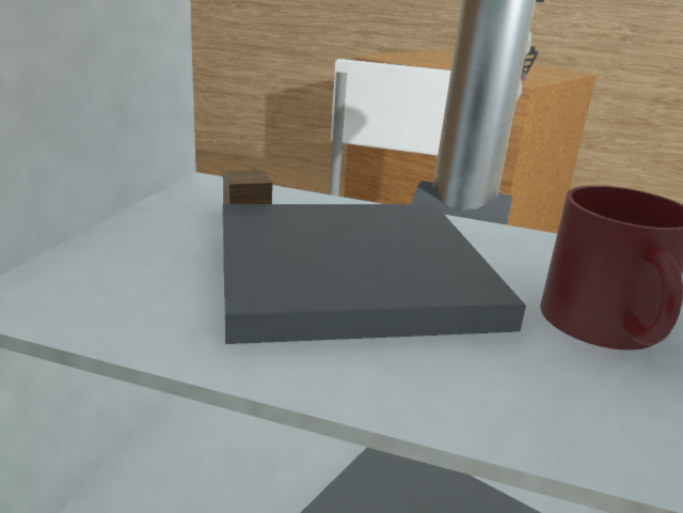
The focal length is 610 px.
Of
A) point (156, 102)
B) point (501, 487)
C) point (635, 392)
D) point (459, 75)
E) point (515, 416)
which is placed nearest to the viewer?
point (515, 416)

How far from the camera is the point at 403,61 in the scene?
2.169m

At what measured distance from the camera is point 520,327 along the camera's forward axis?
1.253 feet

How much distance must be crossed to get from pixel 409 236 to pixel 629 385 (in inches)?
7.24

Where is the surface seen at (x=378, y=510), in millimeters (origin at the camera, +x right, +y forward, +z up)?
(31, 514, -215)

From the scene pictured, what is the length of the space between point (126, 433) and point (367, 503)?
0.811ft

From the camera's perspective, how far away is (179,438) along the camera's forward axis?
0.603 metres

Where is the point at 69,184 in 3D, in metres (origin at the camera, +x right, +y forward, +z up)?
(-0.202, 0.451, 0.054)

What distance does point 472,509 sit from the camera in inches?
20.56

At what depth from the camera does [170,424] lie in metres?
0.620

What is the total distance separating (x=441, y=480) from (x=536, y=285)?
21.6 centimetres

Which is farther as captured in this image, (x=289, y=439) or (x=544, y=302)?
(x=289, y=439)

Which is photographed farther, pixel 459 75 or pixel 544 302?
pixel 459 75

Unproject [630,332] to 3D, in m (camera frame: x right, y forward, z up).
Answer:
(0.169, 0.355, -0.045)

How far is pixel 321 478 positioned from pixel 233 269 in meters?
0.273

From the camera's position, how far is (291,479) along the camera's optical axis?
1.855ft

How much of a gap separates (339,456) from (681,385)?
1.119 feet

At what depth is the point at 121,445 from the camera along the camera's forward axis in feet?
1.930

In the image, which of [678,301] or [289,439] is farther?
[289,439]

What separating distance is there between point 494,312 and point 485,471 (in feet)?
0.383

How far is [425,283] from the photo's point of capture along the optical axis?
391 millimetres

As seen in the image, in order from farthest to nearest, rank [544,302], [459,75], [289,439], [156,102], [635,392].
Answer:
1. [459,75]
2. [289,439]
3. [156,102]
4. [544,302]
5. [635,392]

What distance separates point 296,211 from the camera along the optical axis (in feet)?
1.611
